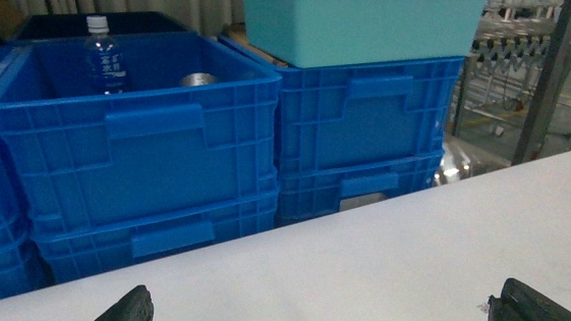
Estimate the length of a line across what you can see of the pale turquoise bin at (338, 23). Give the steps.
Physical span ≈ 35.3 cm
Opposite edges: (247, 22), (477, 25)
Apparent span = √((477 - 247)² + (25 - 22)²) = 230 px
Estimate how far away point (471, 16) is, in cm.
60.5
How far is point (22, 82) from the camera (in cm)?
54.7
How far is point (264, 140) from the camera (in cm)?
53.2
